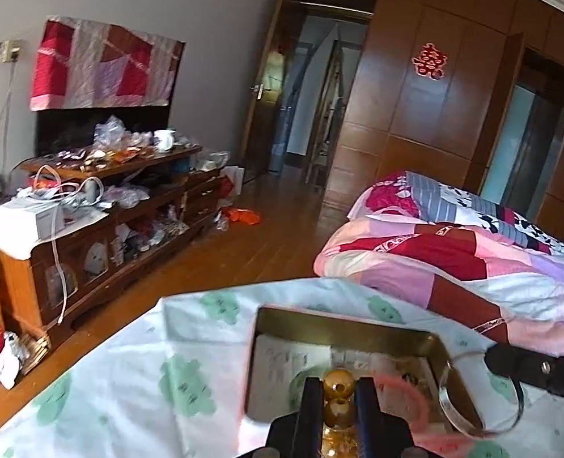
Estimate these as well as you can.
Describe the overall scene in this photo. This is a bedroom with a wooden floor, a bed with colourful bedding and a cluttered wooden cabinet along the wall. In the foreground, a gripper works over an open box on a surface covered with a green-patterned white cloth. A doorway and tall brown wooden panels are at the back of the room.
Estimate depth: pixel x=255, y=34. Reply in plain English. Its depth is about 2.79 metres.
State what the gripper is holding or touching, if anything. The gripper has shiny gold-brown beads between its jaws.
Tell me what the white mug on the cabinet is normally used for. It is normally used for drinking beverages such as water, tea or coffee.
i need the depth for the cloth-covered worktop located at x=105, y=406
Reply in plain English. I'd say 0.23 metres.
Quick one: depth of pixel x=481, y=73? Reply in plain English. The camera is 2.56 metres from pixel x=481, y=73.
